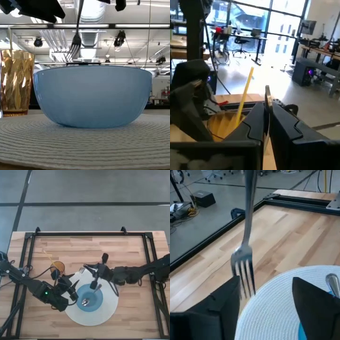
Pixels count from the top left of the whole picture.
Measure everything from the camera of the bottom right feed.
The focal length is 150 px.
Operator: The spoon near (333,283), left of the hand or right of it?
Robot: Right.
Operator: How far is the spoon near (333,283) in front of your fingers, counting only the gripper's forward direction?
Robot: 12.2 centimetres.
